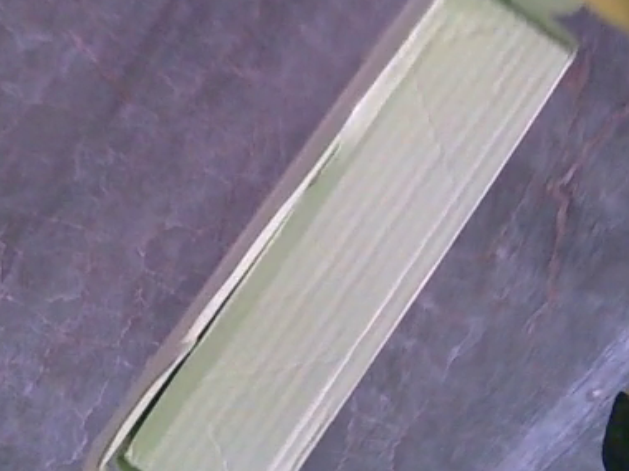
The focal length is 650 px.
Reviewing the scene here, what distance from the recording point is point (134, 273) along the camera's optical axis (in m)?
0.26

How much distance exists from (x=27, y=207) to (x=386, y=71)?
0.565ft

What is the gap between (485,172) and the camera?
0.16 m

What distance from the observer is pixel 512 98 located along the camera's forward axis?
162 millimetres

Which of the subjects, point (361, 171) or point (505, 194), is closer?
point (361, 171)

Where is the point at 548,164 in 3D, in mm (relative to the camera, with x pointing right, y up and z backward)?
(94, 29, -267)

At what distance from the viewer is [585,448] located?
0.26m

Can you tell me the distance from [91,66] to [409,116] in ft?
0.53

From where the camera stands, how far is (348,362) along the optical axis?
15.8cm

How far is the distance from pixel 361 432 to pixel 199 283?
8.5 centimetres

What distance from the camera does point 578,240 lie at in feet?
0.87

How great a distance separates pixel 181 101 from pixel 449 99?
0.14 metres

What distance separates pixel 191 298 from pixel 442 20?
15.1cm

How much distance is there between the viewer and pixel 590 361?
26.3cm

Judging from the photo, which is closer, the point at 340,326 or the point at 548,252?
the point at 340,326

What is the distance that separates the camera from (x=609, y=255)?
26.5cm

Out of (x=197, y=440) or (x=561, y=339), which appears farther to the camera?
(x=561, y=339)

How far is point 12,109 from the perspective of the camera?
0.26m

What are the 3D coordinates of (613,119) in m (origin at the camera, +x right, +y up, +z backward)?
(0.121, 0.047, -0.268)

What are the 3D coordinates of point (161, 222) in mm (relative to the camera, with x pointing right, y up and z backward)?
(-62, 6, -261)

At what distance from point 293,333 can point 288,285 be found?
11 millimetres
